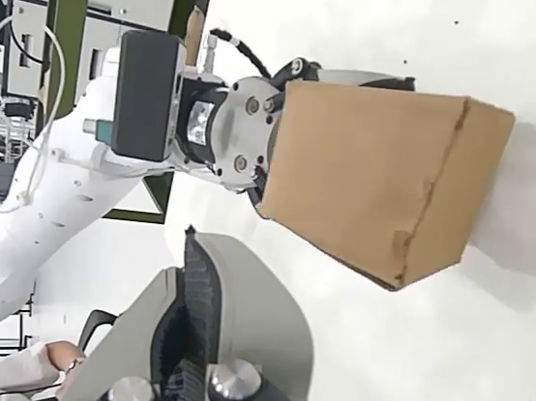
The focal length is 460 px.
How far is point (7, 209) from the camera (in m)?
0.475
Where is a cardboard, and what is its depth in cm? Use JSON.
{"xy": [376, 177], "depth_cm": 19.8}
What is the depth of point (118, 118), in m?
0.251
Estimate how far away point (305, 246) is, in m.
0.417
